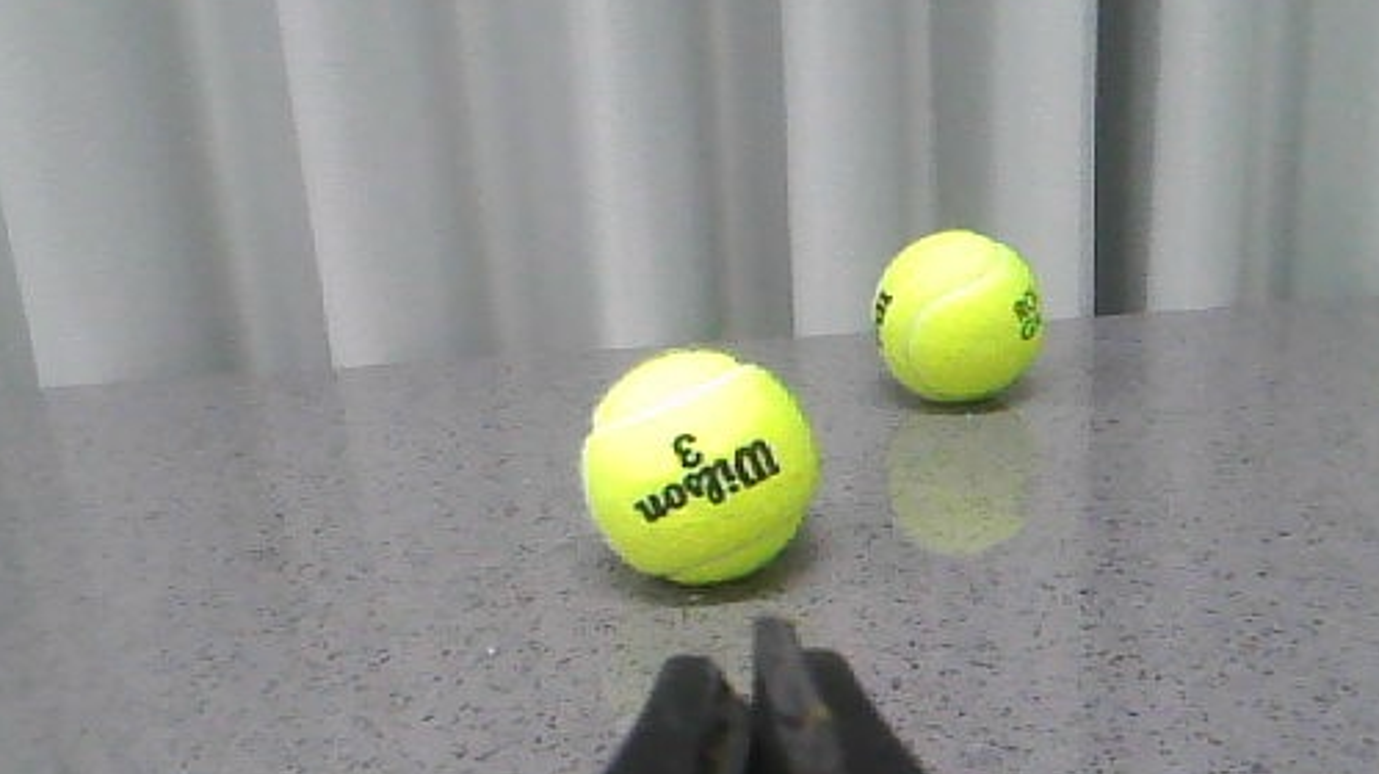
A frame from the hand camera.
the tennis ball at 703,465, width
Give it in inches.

about 2.5 in

